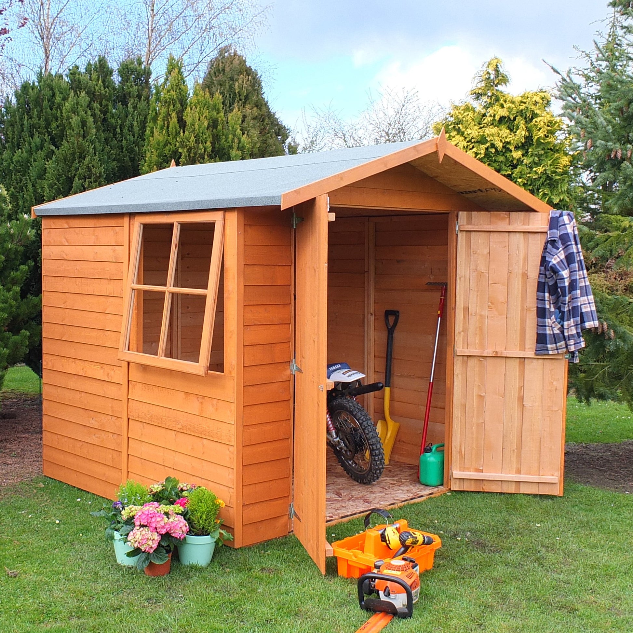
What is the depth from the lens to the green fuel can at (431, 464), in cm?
594.1
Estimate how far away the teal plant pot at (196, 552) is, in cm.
438.3
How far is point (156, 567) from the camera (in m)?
4.26
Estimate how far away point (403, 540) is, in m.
4.15
